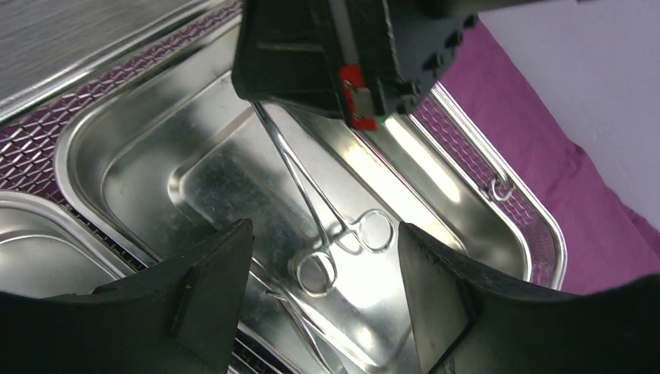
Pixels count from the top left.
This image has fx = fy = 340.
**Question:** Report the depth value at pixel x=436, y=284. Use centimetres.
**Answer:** ~9.6 cm.

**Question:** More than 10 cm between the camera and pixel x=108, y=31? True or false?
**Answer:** True.

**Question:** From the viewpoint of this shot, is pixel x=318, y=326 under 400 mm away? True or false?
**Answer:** True.

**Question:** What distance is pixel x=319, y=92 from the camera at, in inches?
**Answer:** ~4.9 in.

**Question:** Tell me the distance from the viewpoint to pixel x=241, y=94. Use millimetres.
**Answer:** ~154 mm.

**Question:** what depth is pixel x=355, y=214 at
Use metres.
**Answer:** ~0.227 m.

